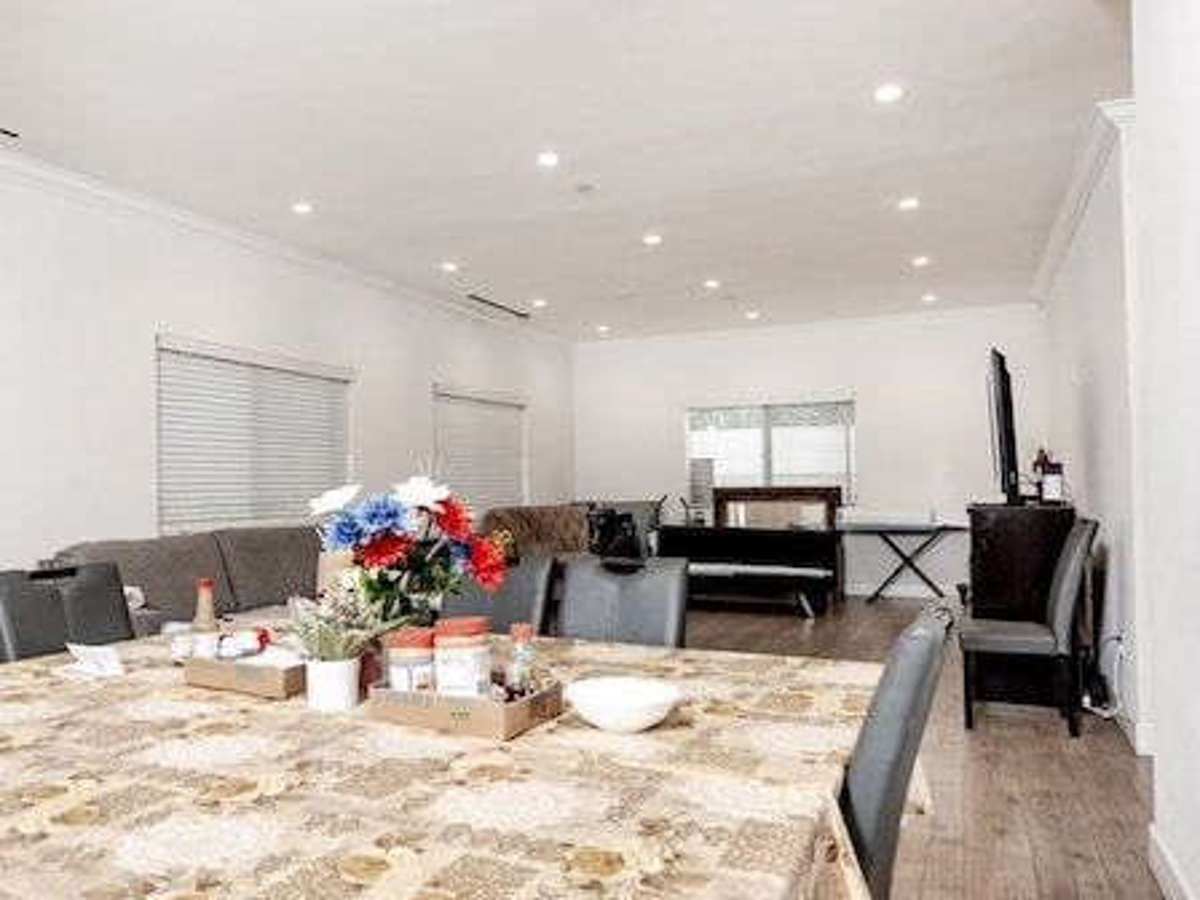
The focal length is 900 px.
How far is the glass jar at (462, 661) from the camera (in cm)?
157.6
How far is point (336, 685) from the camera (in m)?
1.678
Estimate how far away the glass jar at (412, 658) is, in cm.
162.6
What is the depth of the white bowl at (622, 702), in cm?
150.2
